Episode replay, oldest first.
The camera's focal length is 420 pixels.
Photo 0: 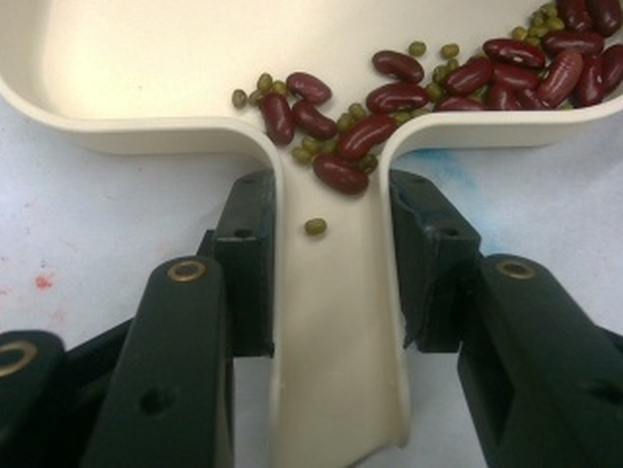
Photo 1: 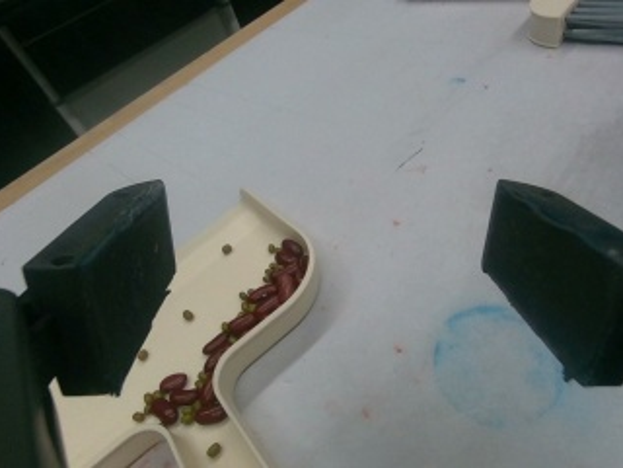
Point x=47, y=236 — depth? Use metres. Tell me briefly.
It's 0.314 metres away.
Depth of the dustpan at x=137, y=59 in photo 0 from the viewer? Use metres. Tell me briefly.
It's 0.117 metres away.
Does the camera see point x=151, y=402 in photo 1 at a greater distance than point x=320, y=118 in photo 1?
No.
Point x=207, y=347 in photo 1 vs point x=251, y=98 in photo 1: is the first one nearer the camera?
Yes.
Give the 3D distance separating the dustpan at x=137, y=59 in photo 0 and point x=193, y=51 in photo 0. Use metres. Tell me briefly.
Roughly 0.016 metres.
